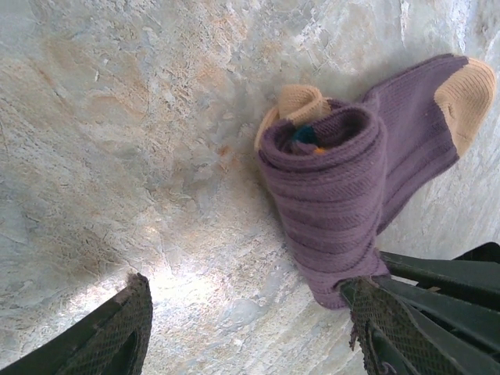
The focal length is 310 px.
> What side-to-side motion aligns the claw with the sock at (x=341, y=175)? Roughly is fine.
3 cm right.
> Would the gripper still be short of the sock at (x=341, y=175) after advancing 4 cm in the direction it points?
Nope.
> For the gripper to line up with the sock at (x=341, y=175), what vertical move in the end effector's frame is needed? Roughly is fine.
3 cm up.
